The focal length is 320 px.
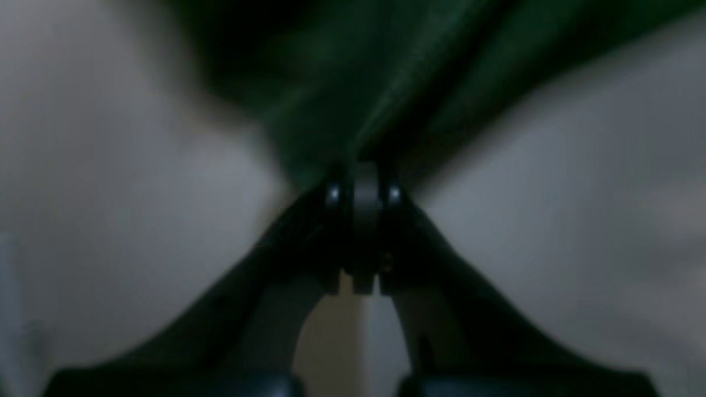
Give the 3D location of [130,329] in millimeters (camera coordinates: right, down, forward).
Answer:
(-125, 73, 177)

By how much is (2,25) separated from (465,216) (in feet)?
0.856

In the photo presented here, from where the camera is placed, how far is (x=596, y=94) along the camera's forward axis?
110 millimetres

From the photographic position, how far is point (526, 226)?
121 mm

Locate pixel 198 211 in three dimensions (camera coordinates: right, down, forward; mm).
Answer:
(-77, 6, 157)

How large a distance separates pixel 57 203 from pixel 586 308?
0.267 meters

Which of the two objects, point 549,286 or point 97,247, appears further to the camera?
point 97,247

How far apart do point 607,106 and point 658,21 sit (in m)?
0.031

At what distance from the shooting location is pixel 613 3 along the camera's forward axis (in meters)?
0.103

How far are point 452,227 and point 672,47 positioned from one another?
0.096m

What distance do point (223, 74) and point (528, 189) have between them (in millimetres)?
137

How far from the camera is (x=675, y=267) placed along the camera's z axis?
0.364ft

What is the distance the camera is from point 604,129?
111mm

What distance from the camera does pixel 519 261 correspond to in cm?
12.3

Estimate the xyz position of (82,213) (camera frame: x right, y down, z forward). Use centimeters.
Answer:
(-14.9, 0.8, 17.5)

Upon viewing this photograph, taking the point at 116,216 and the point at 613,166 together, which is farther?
the point at 116,216

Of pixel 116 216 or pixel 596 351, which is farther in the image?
pixel 116 216

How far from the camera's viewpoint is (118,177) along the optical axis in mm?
166

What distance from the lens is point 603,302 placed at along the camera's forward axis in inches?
4.63

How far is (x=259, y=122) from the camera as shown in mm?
140

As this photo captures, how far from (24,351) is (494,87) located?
1.008 feet
